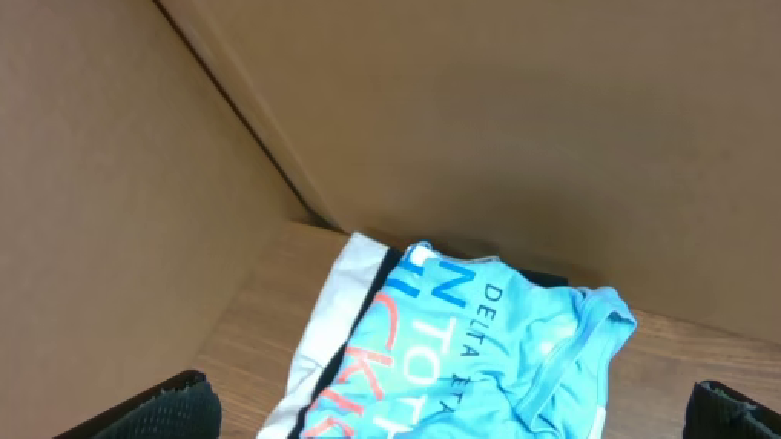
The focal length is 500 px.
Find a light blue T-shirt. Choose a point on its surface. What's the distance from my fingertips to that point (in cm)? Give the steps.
Where the fingertips would meet: at (445, 398), depth ≈ 9.5 cm
Light blue T-shirt: at (461, 402), depth ≈ 37.8 cm
Ahead = object depth - fingertip depth = 37.8 - 9.5 = 28.3 cm
Right of the fingertips ≈ 0.9 cm
Down from the fingertips ≈ 10.3 cm
Distance = sqrt(ahead^2 + right^2 + down^2) = sqrt(28.3^2 + 0.9^2 + 10.3^2) = 30.1 cm
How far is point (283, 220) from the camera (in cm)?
66.5
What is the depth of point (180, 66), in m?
0.45
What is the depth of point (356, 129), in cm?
42.1
